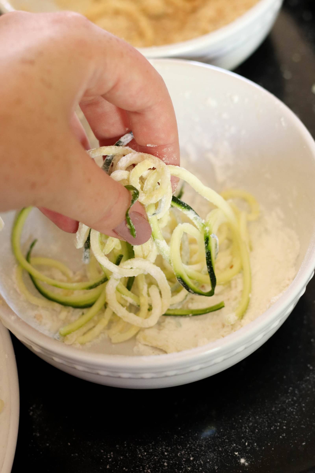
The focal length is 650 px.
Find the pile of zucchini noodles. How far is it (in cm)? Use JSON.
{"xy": [151, 262], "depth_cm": 37.6}
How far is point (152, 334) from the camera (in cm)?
37.7
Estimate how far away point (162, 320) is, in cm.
38.7
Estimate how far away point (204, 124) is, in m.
0.45
